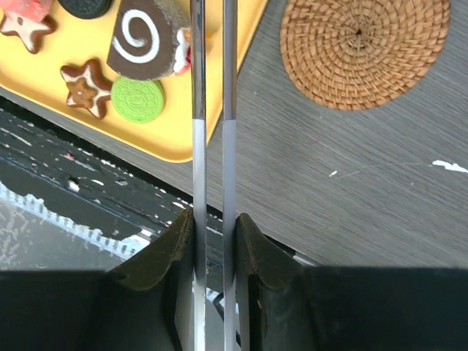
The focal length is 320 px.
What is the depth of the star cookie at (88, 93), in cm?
26.5
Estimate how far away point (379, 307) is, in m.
0.032
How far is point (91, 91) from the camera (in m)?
0.265
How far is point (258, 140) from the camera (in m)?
0.277
